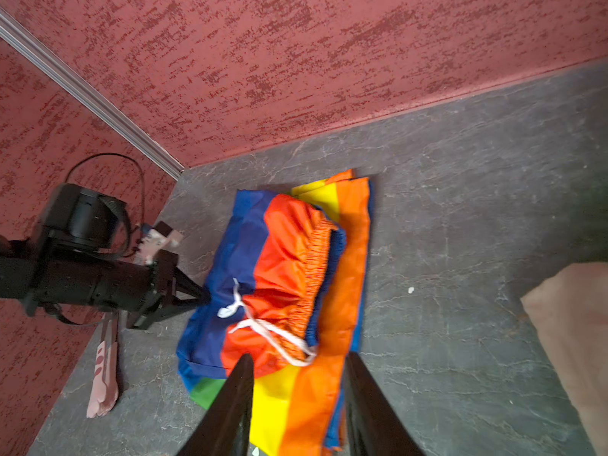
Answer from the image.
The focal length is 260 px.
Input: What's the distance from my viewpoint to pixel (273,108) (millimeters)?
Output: 520 millimetres
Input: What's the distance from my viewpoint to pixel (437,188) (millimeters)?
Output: 335 millimetres
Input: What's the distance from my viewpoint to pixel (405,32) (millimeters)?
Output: 354 millimetres
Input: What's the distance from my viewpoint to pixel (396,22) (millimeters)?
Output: 345 millimetres
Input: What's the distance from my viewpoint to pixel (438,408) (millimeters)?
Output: 235 millimetres
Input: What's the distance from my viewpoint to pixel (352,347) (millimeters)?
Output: 290 millimetres
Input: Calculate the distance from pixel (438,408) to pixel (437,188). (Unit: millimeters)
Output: 227 millimetres
